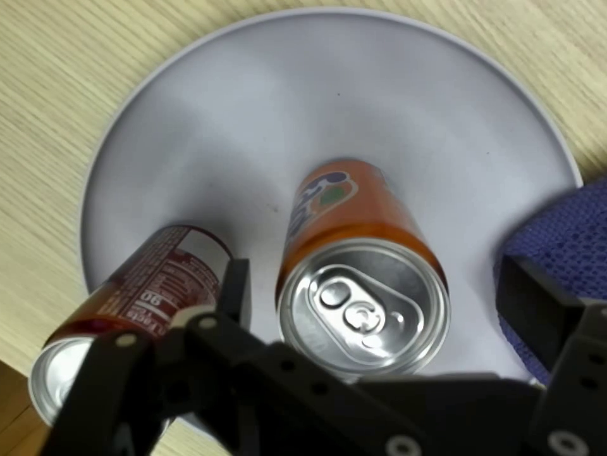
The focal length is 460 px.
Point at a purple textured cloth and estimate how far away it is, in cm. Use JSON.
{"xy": [605, 239], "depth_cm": 21.4}
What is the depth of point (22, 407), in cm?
132.8
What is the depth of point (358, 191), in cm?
17.5
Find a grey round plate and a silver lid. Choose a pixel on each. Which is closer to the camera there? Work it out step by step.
Grey round plate: pixel (310, 86), depth ≈ 22.1 cm
Silver lid: pixel (363, 301), depth ≈ 14.3 cm
Depths: 14.3 < 22.1
Answer: silver lid
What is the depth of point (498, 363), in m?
0.27
